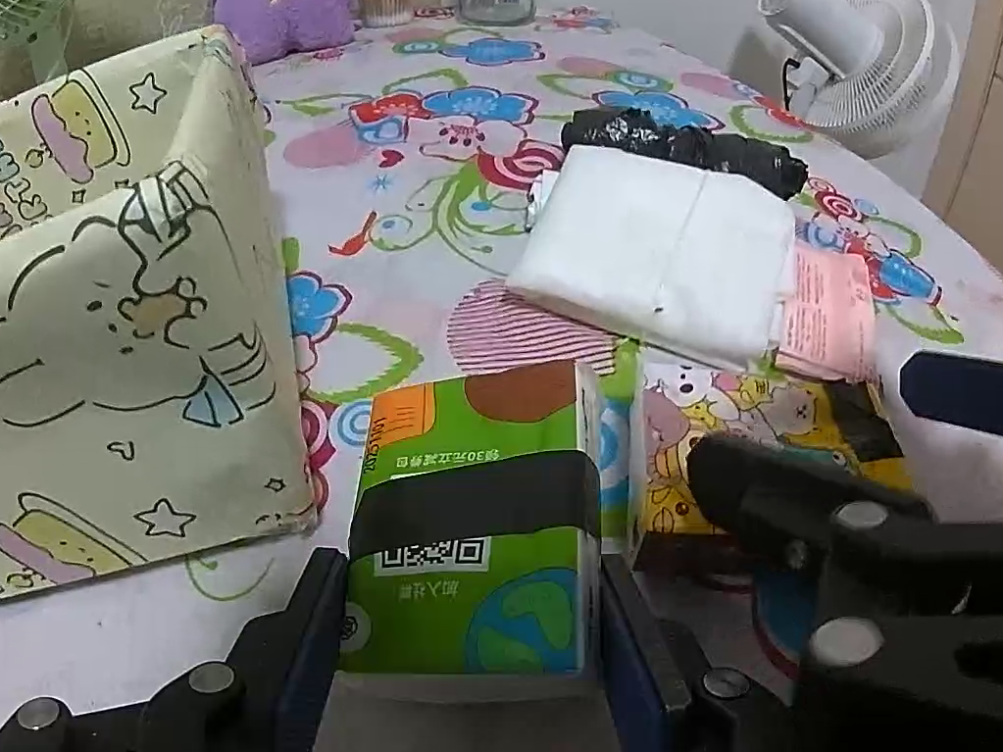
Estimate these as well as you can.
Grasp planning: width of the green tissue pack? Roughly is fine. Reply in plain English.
Roughly 48 mm.
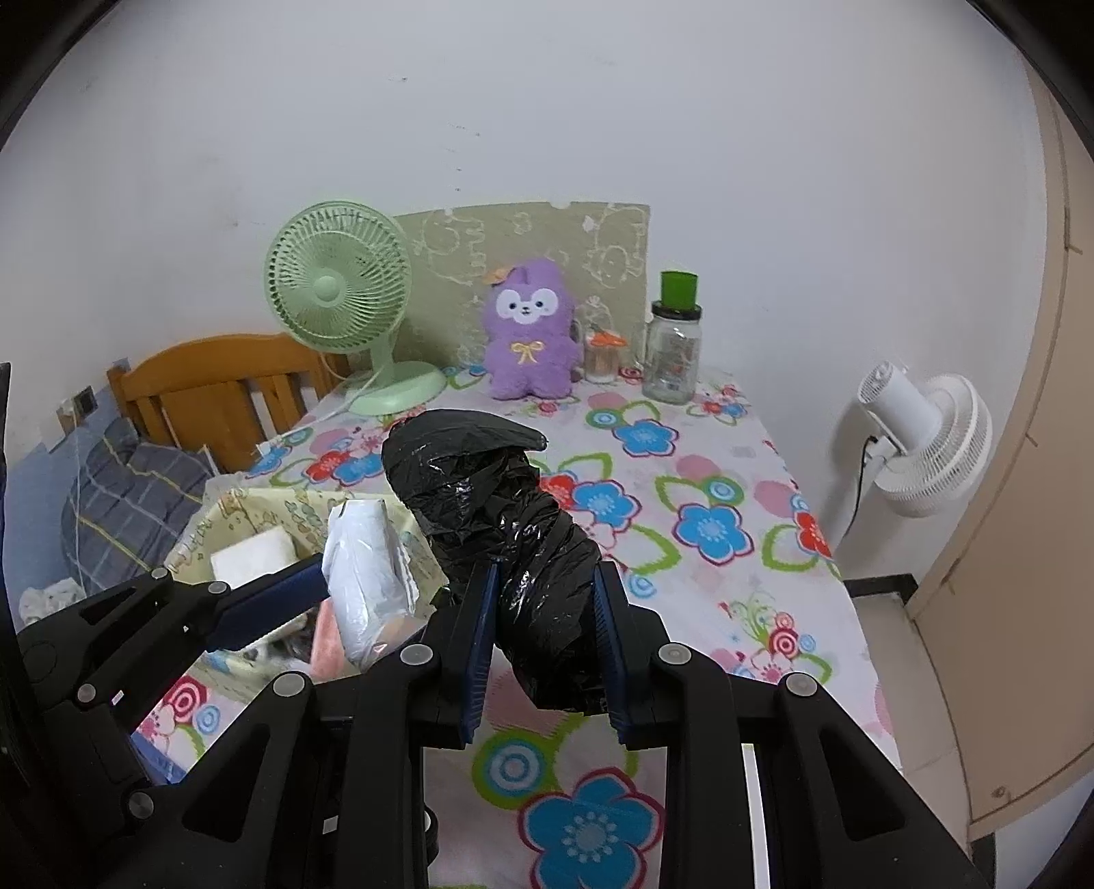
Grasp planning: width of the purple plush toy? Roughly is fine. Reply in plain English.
Roughly 126 mm.
